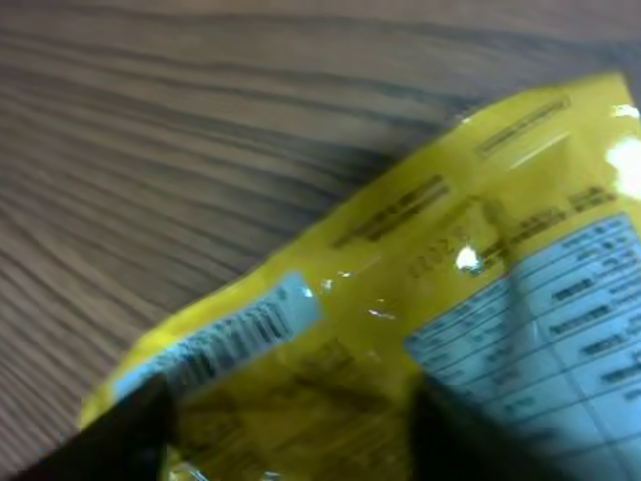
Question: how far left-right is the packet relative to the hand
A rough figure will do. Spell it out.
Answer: four centimetres right

